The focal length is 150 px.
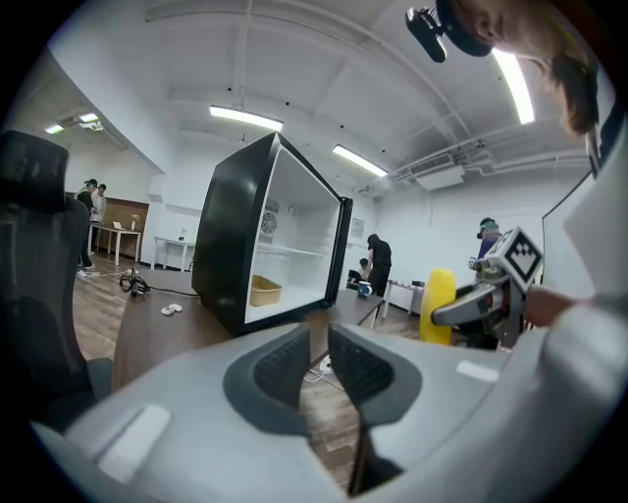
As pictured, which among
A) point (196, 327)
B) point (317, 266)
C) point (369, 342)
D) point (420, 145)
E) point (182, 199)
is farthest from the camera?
point (182, 199)

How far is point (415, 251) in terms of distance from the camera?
3274mm

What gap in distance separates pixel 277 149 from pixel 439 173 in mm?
3342

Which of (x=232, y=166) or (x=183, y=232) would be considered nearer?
(x=232, y=166)

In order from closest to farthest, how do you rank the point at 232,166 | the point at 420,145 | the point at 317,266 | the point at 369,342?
the point at 369,342 → the point at 232,166 → the point at 317,266 → the point at 420,145

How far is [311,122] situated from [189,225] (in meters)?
3.411

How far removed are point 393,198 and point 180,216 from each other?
225.62 inches

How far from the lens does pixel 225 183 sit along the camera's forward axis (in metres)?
0.382

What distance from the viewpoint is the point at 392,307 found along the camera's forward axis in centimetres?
330.1

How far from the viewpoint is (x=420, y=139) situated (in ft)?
6.984

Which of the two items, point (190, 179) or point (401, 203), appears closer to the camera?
point (190, 179)

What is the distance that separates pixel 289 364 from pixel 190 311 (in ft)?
1.435

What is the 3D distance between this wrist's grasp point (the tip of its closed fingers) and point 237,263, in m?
0.257

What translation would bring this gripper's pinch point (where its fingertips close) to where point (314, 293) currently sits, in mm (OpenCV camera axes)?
(-17, 131, 515)

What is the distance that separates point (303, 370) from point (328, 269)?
1.739ft

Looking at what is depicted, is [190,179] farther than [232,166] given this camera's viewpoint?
Yes

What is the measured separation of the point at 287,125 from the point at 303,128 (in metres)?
0.356

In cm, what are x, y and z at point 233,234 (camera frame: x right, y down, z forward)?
(-19.4, -3.8, 31.6)

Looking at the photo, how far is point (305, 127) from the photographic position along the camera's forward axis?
100.36 inches

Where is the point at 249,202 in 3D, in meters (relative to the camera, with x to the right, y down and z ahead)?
(-0.143, -0.103, 0.294)

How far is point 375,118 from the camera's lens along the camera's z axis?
2.033 meters

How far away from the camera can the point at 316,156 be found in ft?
11.455

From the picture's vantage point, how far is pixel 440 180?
92.75 inches

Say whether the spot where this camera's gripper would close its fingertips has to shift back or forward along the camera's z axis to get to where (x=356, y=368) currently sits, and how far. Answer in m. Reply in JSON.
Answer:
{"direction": "back", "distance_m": 0.043}

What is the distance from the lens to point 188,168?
255.8 centimetres

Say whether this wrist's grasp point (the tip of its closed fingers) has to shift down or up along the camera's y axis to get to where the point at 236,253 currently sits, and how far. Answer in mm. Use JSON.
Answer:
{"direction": "up", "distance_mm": 46}

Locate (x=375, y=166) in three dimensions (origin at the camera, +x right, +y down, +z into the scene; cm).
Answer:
(116.4, -166.9, 258.7)
